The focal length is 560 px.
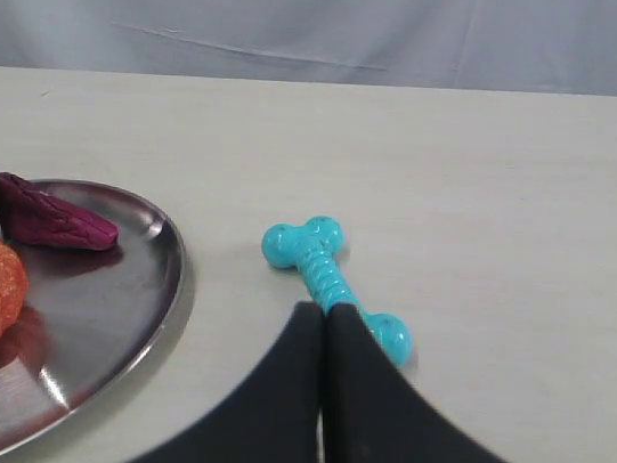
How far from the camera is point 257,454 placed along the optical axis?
0.063 meters

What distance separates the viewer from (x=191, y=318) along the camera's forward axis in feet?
1.225

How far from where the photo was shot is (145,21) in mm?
1078

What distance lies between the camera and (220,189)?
19.60 inches

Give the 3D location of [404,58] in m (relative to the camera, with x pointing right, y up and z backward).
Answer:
(0.185, 0.334, -1.070)

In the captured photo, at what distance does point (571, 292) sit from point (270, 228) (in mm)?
216

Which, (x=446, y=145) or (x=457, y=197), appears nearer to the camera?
(x=457, y=197)

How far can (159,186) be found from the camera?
501 millimetres

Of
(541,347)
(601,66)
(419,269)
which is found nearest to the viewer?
(541,347)

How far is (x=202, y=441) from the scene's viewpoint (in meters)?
0.066

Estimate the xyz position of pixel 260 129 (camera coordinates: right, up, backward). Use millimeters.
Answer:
(-51, 108, -592)

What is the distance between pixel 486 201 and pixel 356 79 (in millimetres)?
687

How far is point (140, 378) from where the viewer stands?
1.103 feet

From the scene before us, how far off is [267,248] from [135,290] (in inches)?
3.72

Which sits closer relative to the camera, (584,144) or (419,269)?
(419,269)

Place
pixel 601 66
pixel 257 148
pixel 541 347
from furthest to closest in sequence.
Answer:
pixel 601 66 > pixel 257 148 > pixel 541 347

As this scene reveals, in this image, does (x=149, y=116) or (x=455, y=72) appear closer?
(x=149, y=116)

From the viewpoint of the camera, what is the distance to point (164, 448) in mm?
64

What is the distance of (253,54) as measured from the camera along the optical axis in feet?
3.623

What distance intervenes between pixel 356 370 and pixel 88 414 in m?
0.273

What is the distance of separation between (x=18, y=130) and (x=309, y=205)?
331 millimetres

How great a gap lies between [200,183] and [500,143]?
0.302 metres

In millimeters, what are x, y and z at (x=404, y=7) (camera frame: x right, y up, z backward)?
(175, 411, -1014)
